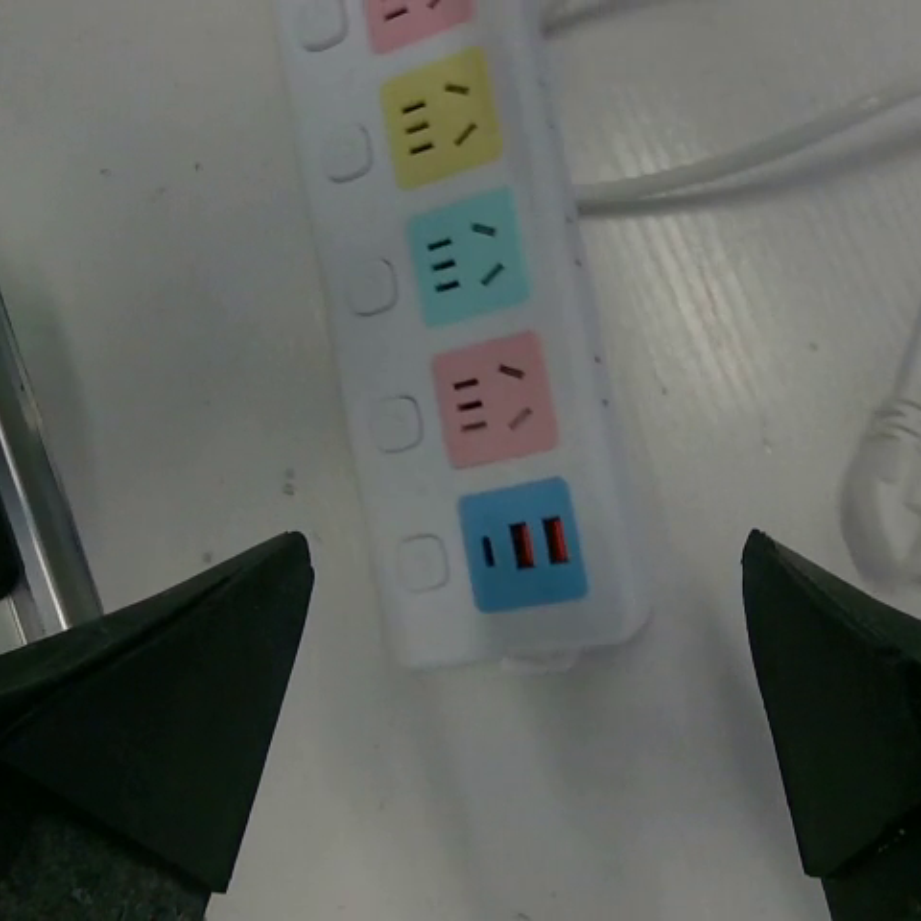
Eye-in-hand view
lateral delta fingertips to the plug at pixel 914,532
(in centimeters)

Right by 10.7 centimeters

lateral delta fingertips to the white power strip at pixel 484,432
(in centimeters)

Left by 1.4 centimeters

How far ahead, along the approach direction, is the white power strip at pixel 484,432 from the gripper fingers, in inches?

~2.5 inches

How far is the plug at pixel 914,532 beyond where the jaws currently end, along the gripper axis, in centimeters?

~3.7 centimeters

